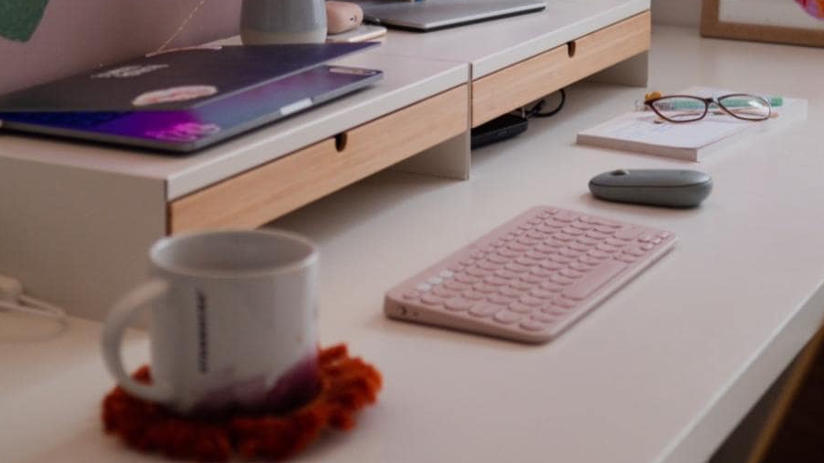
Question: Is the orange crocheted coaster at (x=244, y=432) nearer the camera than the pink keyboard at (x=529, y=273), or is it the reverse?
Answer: The orange crocheted coaster.

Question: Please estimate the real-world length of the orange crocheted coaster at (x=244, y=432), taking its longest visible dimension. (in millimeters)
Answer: Approx. 150 millimeters.

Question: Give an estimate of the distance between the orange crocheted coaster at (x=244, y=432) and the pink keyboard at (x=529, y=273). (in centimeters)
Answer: Approx. 32.1 centimeters.

